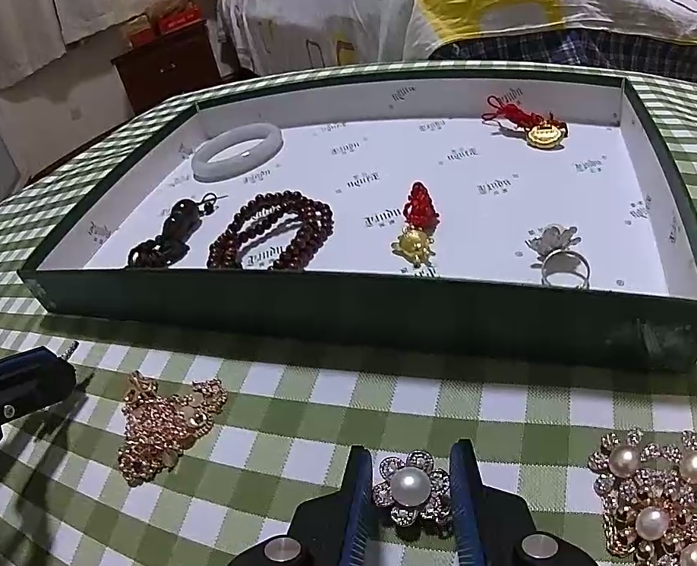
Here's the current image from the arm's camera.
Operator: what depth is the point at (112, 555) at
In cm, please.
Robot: about 12.6 cm
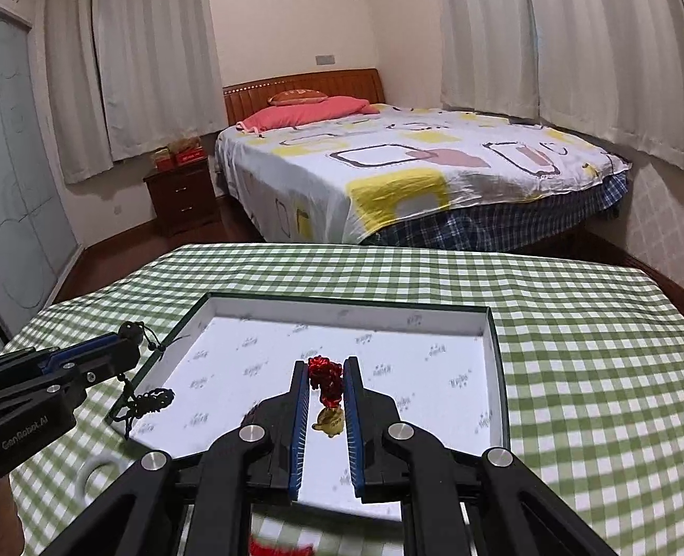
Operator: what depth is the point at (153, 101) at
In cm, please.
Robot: about 177.1 cm
